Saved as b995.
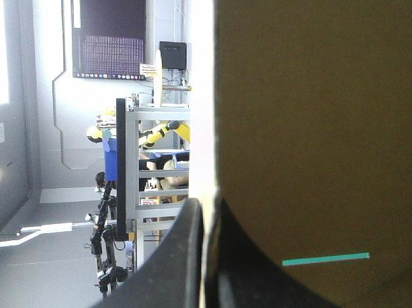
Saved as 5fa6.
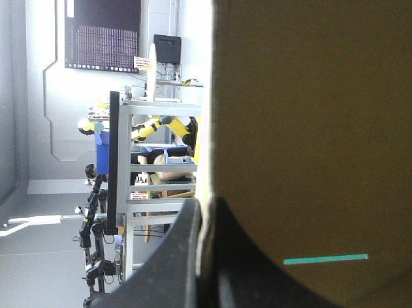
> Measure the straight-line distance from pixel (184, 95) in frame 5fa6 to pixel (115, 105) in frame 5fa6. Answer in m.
approx. 2.93 m
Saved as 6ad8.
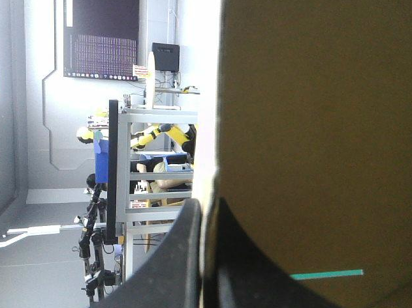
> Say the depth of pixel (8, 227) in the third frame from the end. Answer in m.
approx. 4.32 m
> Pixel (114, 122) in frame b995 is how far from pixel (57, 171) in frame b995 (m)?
approx. 3.18 m
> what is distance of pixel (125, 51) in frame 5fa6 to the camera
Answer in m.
approx. 4.75 m
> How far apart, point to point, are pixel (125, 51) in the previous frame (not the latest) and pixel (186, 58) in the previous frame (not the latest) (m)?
approx. 0.93 m
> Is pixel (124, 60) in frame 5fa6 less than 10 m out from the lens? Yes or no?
yes
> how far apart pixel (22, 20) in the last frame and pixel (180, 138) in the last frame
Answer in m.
approx. 2.90 m
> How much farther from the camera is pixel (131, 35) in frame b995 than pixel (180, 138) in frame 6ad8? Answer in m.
1.18 m
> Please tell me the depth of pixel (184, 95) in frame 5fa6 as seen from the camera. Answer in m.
approx. 4.56 m
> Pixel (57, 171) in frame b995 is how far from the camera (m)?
approx. 5.00 m
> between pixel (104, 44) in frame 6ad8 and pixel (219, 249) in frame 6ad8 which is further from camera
pixel (104, 44) in frame 6ad8
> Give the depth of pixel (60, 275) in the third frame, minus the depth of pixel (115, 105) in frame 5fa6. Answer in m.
1.87 m
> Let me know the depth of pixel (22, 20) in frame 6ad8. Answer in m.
approx. 4.36 m
